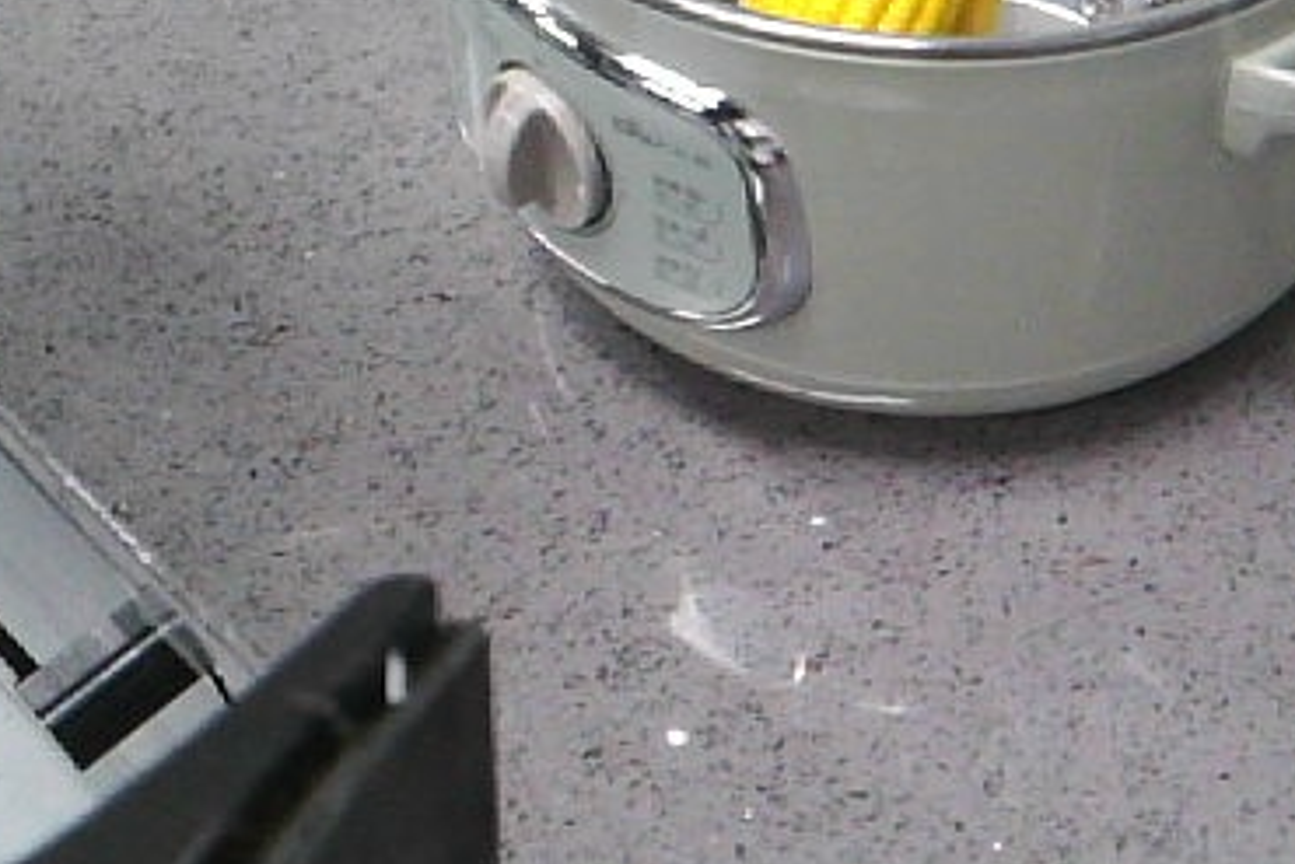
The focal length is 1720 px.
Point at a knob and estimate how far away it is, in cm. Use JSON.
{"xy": [537, 152], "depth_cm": 38.1}
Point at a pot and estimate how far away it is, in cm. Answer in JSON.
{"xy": [1034, 211], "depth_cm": 36.3}
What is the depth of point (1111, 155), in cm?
35.6
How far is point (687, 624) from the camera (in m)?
0.398
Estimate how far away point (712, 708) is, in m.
0.384
